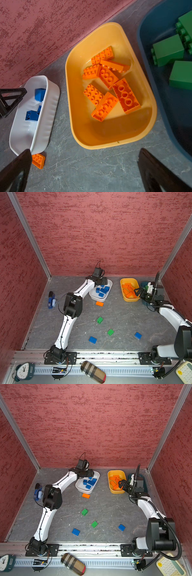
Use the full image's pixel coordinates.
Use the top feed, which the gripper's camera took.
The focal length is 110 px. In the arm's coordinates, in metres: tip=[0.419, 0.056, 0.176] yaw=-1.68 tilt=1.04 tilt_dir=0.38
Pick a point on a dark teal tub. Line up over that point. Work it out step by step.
Dark teal tub: pixel (181, 117)
Where the gripper would land: (134, 148)
Gap right in the image ≈ 0.085 m
Gap up in the image ≈ 0.045 m
Image right, in the arm's axes = (cos(yaw), sin(yaw)) = (cos(-1.68), sin(-1.68)) = (-0.109, -0.994)
Image up, in the arm's axes = (-sin(yaw), cos(yaw)) = (0.994, -0.109)
Move = gap right × image right + gap up × image up = 0.085 × (-0.109, -0.994) + 0.045 × (0.994, -0.109) = (0.035, -0.089) m
Goal = tip + move = (0.419, 0.056) + (0.035, -0.089) = (0.454, -0.033) m
Distance to move = √(0.035² + (-0.089)²) = 0.096 m
Lined up to begin with (within 0.02 m)? 0.096 ≥ 0.02, so no
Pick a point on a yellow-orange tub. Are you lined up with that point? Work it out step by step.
Yellow-orange tub: pixel (111, 134)
Where the gripper would land: (134, 148)
Gap right in the image ≈ -0.040 m
Gap up in the image ≈ 0.027 m
Image right, in the arm's axes = (cos(yaw), sin(yaw)) = (cos(-1.68), sin(-1.68)) = (-0.109, -0.994)
Image up, in the arm's axes = (-sin(yaw), cos(yaw)) = (0.994, -0.109)
Move = gap right × image right + gap up × image up = -0.040 × (-0.109, -0.994) + 0.027 × (0.994, -0.109) = (0.031, 0.037) m
Goal = tip + move = (0.419, 0.056) + (0.031, 0.037) = (0.450, 0.093) m
Distance to move = √(0.031² + 0.037²) = 0.048 m
Lined up (within 0.02 m)? 0.048 ≥ 0.02, so no
